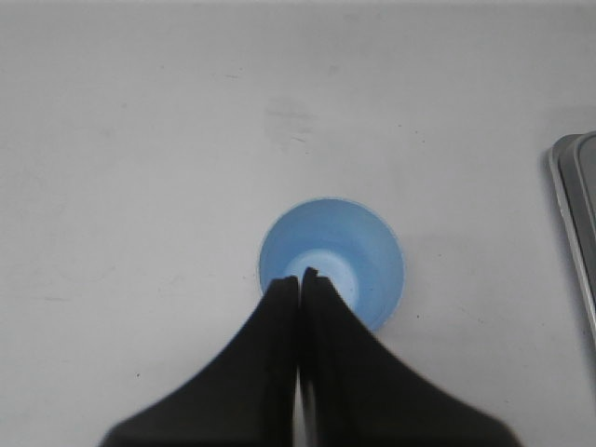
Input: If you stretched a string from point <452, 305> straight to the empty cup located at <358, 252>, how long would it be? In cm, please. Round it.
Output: Approx. 8 centimeters.
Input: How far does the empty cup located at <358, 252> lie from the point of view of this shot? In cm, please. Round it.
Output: Approx. 29 centimeters.
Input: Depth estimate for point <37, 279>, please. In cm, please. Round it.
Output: Approx. 31 centimeters.
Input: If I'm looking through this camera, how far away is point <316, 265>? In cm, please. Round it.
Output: Approx. 31 centimeters.
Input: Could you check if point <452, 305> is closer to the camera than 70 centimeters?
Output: Yep.
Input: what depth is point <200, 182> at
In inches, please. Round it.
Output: Approx. 13 inches.
